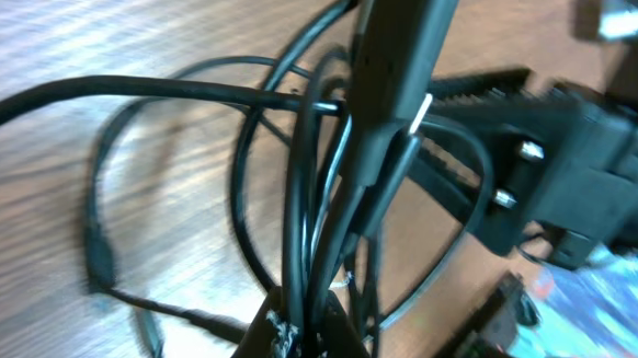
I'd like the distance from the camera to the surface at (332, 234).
Roughly 86 mm.
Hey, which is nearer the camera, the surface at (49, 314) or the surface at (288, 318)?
It's the surface at (288, 318).
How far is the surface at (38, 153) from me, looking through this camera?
It's roughly 194 mm from the lens.
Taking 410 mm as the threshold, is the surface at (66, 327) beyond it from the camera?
No.
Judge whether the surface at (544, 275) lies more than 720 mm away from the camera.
Yes.
